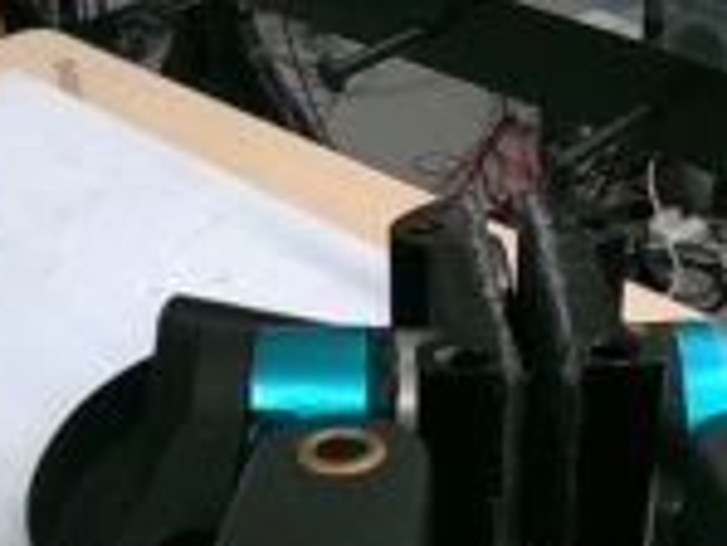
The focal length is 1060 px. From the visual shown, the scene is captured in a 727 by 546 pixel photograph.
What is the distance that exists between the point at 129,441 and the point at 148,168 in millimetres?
225

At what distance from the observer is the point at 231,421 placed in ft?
0.30

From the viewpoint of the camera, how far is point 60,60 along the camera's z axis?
0.77 meters

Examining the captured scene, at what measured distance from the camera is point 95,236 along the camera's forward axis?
54.9 centimetres

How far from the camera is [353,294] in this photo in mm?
492

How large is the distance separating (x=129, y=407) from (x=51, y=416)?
4.5cm

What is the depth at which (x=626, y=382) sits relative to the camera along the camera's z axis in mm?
86

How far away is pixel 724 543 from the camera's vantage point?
0.229 feet

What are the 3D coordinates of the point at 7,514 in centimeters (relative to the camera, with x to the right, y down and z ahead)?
(-13.2, 9.1, 39.7)

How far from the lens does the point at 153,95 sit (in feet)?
2.36

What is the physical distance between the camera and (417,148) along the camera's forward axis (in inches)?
79.95

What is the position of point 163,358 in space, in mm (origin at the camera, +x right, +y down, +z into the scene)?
(-66, 29, 355)

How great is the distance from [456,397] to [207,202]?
491 mm

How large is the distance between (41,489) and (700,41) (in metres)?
1.39

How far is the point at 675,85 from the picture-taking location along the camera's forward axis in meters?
0.24

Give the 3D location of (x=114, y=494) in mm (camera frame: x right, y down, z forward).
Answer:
(-92, 83, 396)

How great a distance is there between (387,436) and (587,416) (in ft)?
0.06
